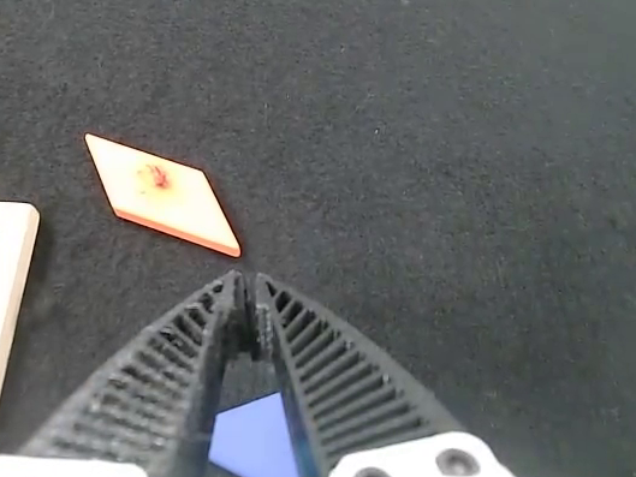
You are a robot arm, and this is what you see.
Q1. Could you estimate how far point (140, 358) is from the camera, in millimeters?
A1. Roughly 103 mm.

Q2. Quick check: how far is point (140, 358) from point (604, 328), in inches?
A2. About 6.6 in, straight-line.

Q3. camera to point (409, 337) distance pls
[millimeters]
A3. I'd estimate 192 mm.

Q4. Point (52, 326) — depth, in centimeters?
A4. Estimated at 17.9 cm.

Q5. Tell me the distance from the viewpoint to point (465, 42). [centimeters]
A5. The depth is 26.1 cm.

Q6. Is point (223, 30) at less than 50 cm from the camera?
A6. yes

